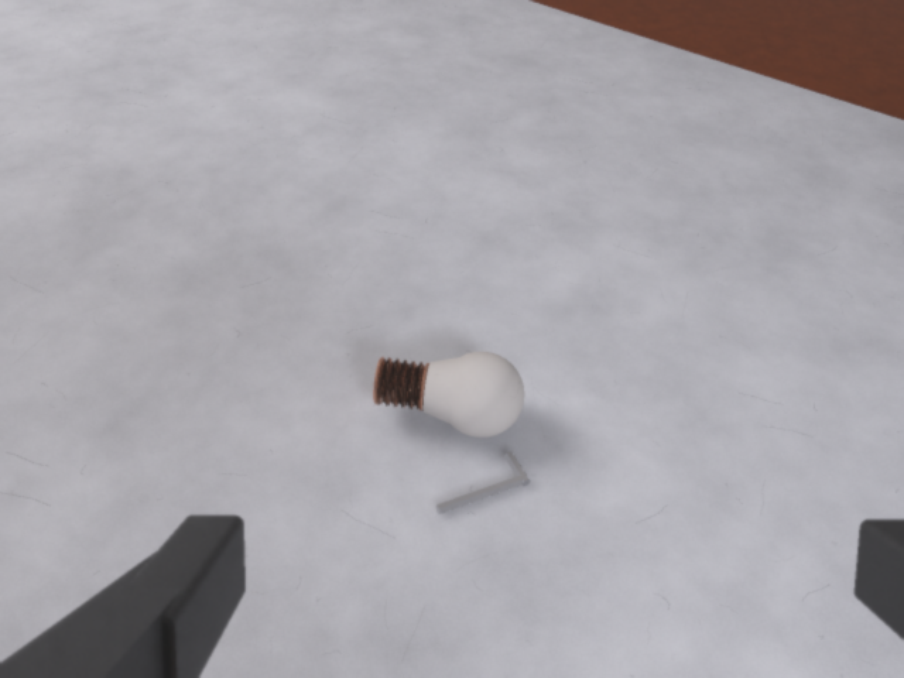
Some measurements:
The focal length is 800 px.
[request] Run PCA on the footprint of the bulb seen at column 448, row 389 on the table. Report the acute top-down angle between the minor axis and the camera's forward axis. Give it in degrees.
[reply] 8°
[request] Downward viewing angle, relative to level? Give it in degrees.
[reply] 44°
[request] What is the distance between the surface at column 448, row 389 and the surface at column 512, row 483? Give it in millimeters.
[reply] 56 millimetres
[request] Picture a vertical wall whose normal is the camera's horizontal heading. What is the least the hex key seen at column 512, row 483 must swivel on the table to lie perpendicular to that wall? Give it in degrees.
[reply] 63°
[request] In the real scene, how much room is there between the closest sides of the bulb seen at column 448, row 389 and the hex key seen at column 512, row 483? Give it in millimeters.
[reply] 10 millimetres
